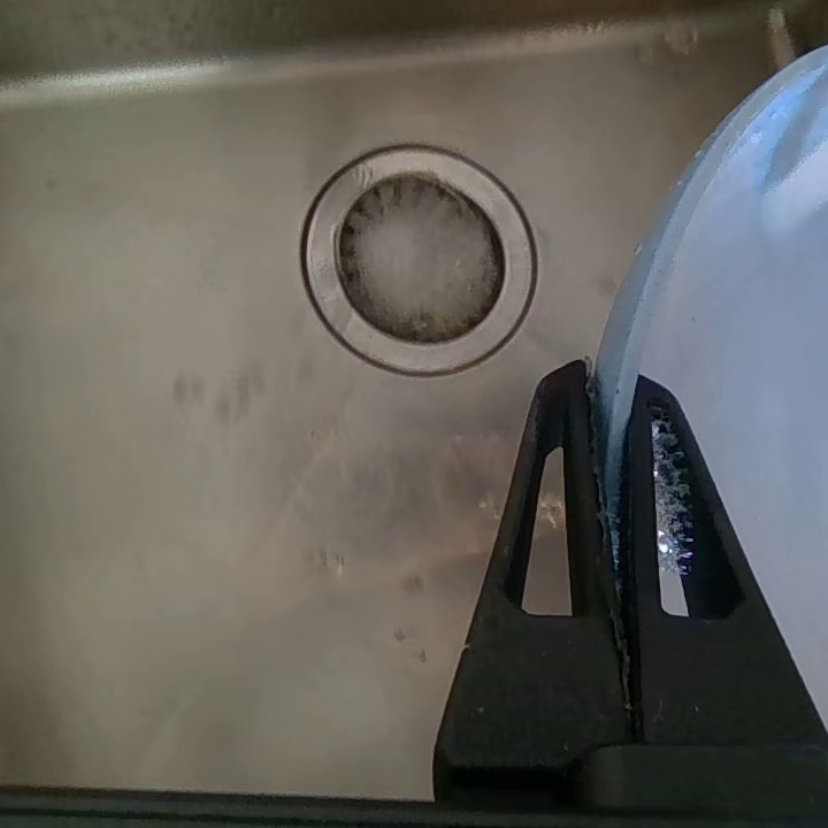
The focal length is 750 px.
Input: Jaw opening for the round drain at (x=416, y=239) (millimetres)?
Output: around 107 millimeters
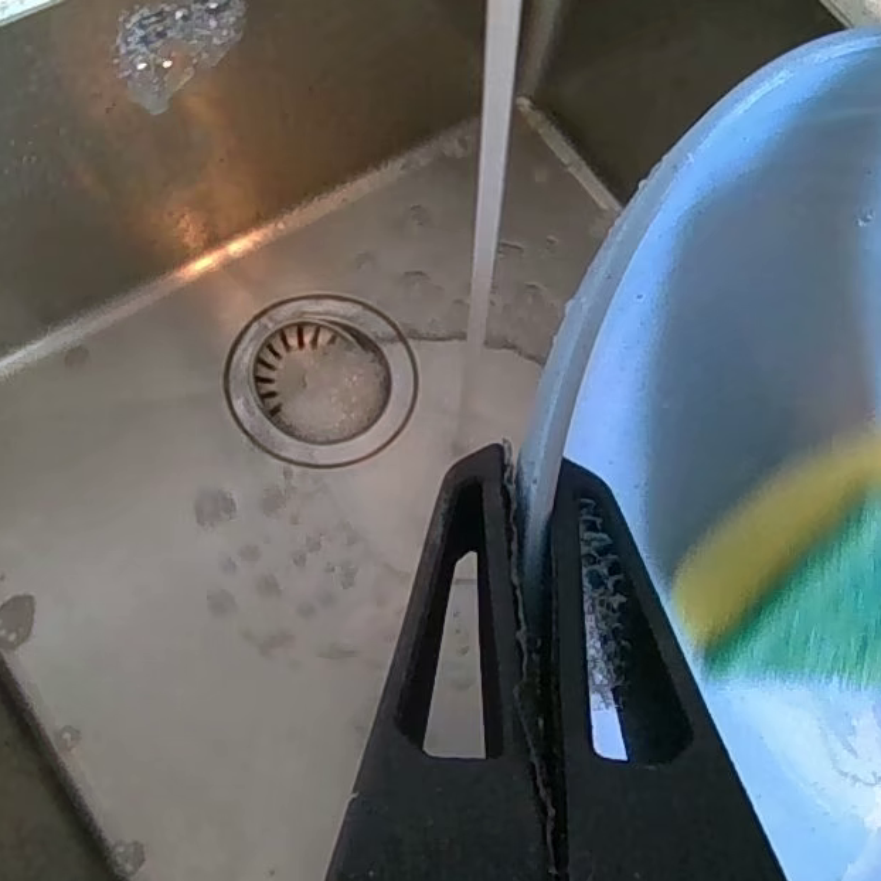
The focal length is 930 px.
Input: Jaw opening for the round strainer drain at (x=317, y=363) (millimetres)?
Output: around 112 millimeters
